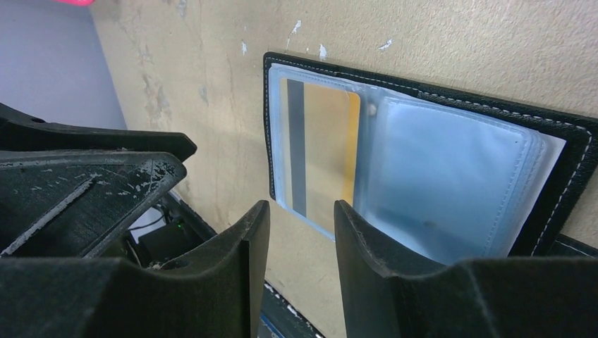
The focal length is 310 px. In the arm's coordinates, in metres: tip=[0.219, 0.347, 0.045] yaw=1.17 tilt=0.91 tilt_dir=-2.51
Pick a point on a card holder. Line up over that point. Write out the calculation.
Card holder: at (458, 224)
Where the gripper would land: (336, 187)
Error right in the image ≈ 0.064 m
Error up in the image ≈ 0.011 m (measured in the arm's xy plane; from this camera angle, the point appears below the landing spot)
Image right, in the arm's axes = (cos(yaw), sin(yaw)) = (cos(1.17), sin(1.17)) = (0.390, 0.921)
Image up, in the arm's axes = (-sin(yaw), cos(yaw)) = (-0.921, 0.390)
Move = error right × image right + error up × image up = 0.064 × (0.390, 0.921) + 0.011 × (-0.921, 0.390) = (0.015, 0.063) m
Goal = tip + move = (0.219, 0.347) + (0.015, 0.063) = (0.234, 0.410) m
Distance to move = √(0.015² + 0.063²) = 0.065 m
Lined up before the move (within 0.02 m)? 0.065 ≥ 0.02, so no
